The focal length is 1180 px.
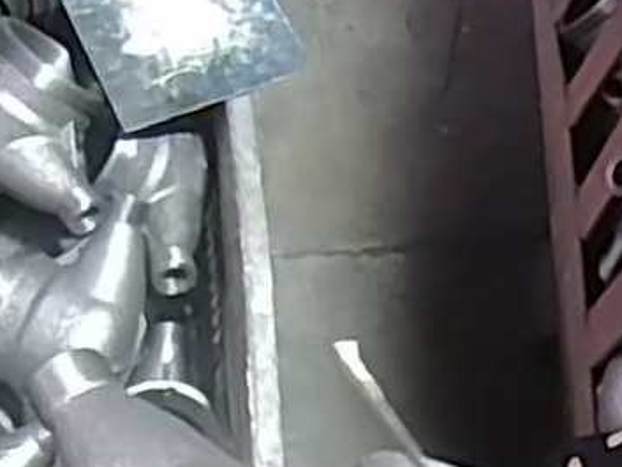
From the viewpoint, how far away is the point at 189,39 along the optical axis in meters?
0.75

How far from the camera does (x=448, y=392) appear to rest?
3.143ft

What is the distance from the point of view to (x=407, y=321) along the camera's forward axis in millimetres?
1011

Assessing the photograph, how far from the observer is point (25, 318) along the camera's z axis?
68.8cm

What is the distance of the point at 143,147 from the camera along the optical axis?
73.8 centimetres

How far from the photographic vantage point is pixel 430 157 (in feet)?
3.64

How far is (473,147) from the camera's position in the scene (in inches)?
43.93

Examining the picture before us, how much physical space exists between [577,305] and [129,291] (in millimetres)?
322

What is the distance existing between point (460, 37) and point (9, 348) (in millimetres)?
648

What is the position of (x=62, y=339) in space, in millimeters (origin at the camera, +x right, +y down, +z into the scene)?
(-146, 62, 683)

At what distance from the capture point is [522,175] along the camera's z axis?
3.590 ft

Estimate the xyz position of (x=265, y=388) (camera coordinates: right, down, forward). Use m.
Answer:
(-0.025, 0.081, 0.622)

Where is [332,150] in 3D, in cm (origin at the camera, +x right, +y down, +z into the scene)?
(1.9, -7.7, 109.9)

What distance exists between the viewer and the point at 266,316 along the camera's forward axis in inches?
25.44

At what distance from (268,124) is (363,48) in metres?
0.14

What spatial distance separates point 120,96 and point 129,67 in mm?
24
